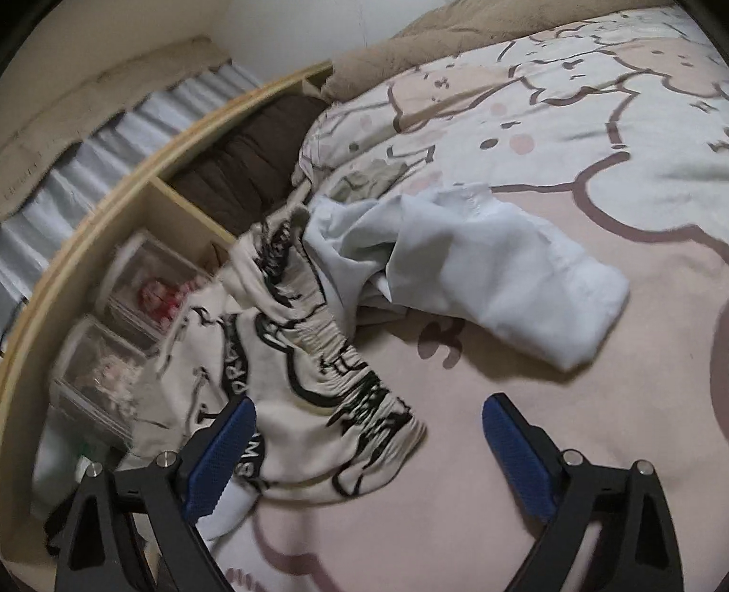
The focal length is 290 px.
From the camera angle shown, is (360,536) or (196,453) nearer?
(196,453)

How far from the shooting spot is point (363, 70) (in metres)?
0.724

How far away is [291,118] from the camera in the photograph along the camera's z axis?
0.690 m

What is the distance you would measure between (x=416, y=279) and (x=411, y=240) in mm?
20

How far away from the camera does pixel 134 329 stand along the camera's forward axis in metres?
0.374

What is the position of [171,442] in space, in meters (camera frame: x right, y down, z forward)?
(-0.209, 0.153, 0.235)

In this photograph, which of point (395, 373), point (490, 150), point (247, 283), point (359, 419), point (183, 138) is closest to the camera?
point (359, 419)

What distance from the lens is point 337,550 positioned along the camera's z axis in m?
0.098

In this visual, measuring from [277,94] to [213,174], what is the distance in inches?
15.98

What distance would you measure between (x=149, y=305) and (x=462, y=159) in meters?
0.541

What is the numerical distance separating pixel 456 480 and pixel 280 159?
0.713 metres

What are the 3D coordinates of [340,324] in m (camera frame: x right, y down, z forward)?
(-0.014, 0.017, 0.174)

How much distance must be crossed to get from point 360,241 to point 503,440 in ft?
0.421

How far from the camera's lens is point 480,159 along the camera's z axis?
0.891 feet

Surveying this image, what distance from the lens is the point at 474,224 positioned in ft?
0.404

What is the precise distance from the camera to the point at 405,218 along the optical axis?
0.143m

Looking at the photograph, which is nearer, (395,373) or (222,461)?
(222,461)

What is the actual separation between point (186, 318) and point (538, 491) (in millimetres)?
282

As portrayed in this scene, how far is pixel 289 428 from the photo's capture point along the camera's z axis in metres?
0.129

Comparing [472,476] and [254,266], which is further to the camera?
[254,266]

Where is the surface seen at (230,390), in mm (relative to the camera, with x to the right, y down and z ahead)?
(-85, 58, 164)

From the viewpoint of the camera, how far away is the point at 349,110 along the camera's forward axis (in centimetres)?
58.7

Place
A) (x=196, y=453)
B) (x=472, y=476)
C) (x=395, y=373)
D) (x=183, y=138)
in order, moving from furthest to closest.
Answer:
(x=183, y=138)
(x=395, y=373)
(x=472, y=476)
(x=196, y=453)
